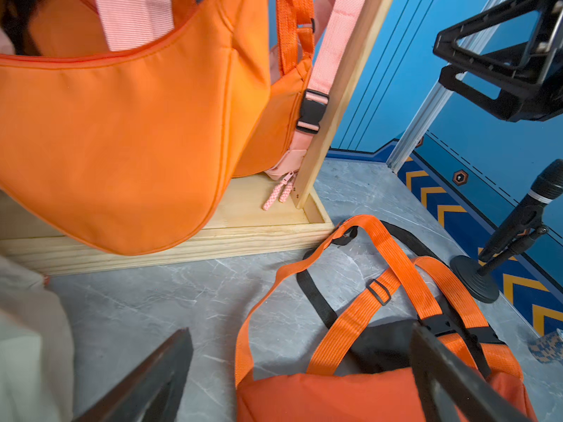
Relative to the gripper, where exactly is the pink strap located at <135, 21>: left/right, above/below, ahead/behind? Left: 14.7 cm, up: 13.1 cm and forward: 19.1 cm
From what the wrist cam shows, up or down to be dead-on the orange crescent bag located at <111, 138>? Up
Check whether the wide orange strap located at <501, 359> lies right of the TCP. Write 1 for yes and 0 for no. 1
My fingers vs the orange crescent bag located at <111, 138>: how far apart, left to right? Left: 16.0 cm
How far should I advance the hand so its fingertips are level with the wide orange strap located at <501, 359>? 15.5 cm
I want to know how far the orange crescent bag located at <111, 138> is from the camera. 19.8 cm
What up/down adjustment of the end effector, in its own frame, centers it on the wide orange strap located at <501, 359>? Down: 26.1 cm
